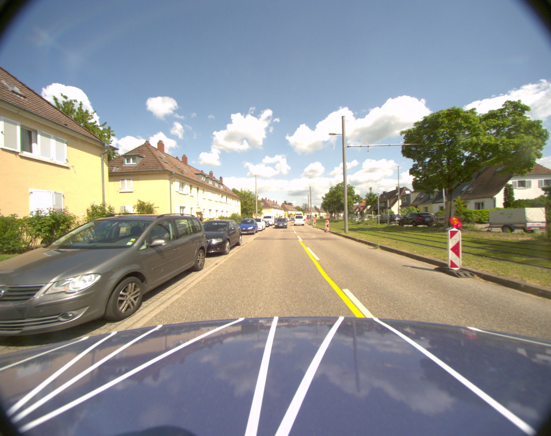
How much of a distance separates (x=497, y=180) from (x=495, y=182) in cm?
42

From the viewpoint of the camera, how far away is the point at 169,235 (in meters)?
4.37

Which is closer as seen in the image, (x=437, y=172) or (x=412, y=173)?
(x=437, y=172)

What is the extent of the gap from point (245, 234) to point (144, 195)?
12.1 meters

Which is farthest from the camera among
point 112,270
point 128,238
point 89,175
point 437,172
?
point 437,172

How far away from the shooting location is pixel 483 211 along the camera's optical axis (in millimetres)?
23370

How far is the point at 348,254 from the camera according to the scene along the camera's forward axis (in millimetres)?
8112

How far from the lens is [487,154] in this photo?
52.0ft

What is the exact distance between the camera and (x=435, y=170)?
17.9 metres

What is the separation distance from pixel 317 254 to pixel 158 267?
6.11m

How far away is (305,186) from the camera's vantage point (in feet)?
148

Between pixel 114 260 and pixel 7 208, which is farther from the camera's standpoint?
pixel 7 208

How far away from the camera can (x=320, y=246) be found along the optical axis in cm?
1030

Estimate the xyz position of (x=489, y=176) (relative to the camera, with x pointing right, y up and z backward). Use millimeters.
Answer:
(31793, 6508, -28828)

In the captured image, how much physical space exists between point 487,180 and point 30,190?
4739 centimetres

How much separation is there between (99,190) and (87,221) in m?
2.23

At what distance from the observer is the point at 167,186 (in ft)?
65.5

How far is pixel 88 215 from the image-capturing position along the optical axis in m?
11.5

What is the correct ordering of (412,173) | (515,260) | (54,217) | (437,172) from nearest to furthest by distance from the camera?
(515,260), (54,217), (437,172), (412,173)

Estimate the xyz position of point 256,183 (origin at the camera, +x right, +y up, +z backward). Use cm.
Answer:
(-434, 788, -4158)

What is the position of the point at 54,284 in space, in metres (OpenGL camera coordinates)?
(-2.76, -0.80, -2.40)

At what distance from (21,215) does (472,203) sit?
46119mm

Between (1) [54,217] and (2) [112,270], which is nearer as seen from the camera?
(2) [112,270]
